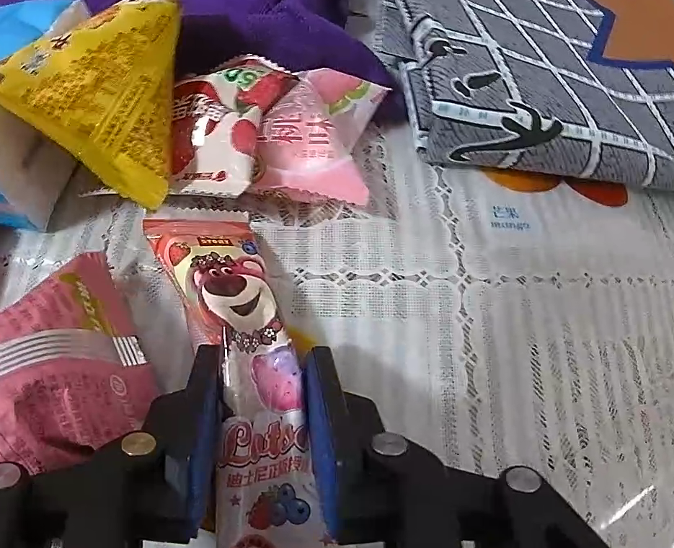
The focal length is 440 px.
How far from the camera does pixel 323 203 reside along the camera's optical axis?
0.513ft

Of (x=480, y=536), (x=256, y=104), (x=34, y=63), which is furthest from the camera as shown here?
(x=256, y=104)

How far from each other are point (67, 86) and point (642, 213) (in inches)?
9.39

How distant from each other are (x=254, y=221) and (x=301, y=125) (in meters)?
0.037

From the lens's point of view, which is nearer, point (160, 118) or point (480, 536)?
point (480, 536)

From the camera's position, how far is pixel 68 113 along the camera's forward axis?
102 mm

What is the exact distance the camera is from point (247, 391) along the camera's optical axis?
106mm

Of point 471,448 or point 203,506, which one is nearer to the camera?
point 203,506

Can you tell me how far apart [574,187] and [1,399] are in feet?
0.707

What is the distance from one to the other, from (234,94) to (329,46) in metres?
0.052

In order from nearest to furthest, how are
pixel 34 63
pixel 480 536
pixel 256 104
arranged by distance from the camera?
1. pixel 480 536
2. pixel 34 63
3. pixel 256 104

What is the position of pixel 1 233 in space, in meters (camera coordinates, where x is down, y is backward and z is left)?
(-0.014, -0.137, 0.130)

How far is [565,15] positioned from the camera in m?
0.219

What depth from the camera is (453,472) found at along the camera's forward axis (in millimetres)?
77

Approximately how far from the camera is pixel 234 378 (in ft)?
0.353

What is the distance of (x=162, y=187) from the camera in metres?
0.123

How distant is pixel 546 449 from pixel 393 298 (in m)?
0.071

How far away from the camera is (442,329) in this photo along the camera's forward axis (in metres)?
0.138

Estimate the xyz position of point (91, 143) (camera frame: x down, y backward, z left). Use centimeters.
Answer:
(-3.7, -10.7, 6.8)

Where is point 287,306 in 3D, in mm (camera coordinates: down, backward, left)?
(10, -137, 15)

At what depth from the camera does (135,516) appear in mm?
60

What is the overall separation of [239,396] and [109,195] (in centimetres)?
9.8

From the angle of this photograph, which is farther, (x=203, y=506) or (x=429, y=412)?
(x=429, y=412)
